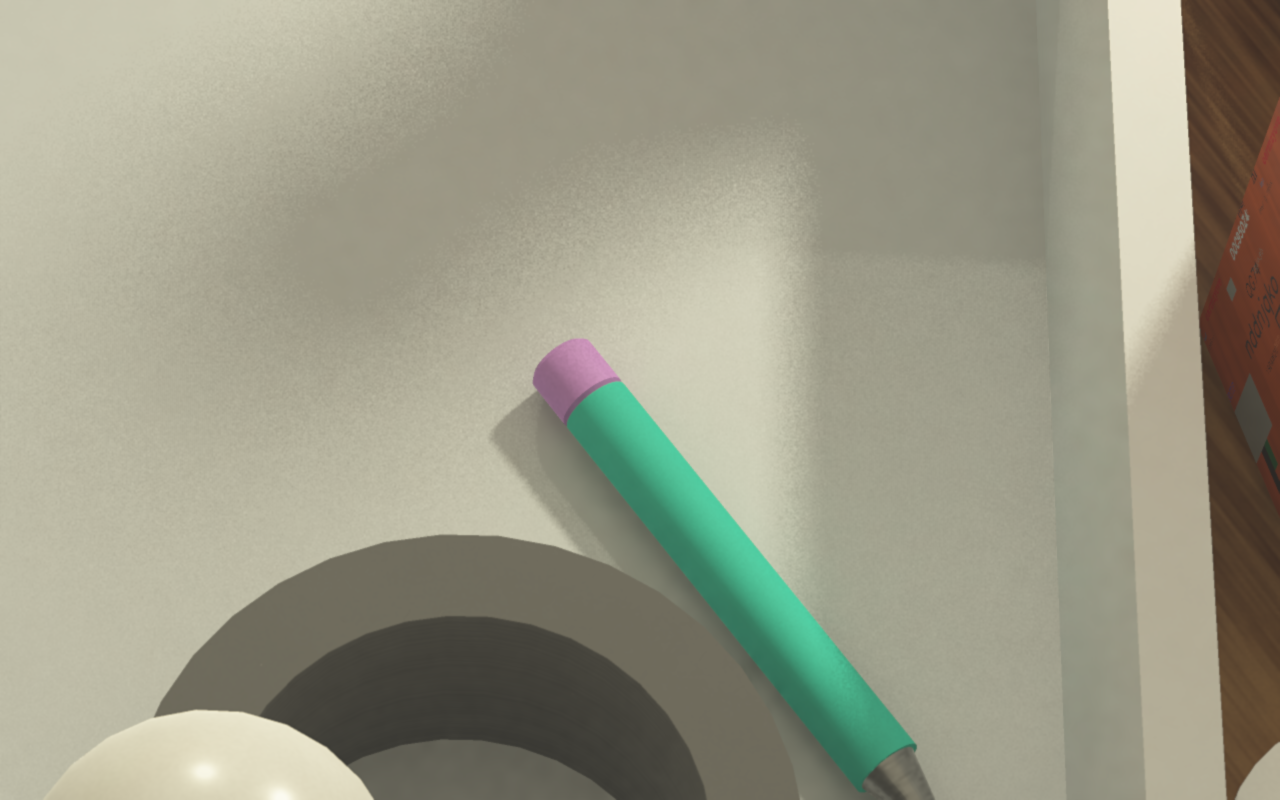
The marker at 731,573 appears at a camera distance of 0.719 m.
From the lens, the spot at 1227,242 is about 0.739 m away.
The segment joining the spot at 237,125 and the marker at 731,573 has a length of 0.128 m.
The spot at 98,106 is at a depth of 0.769 m.
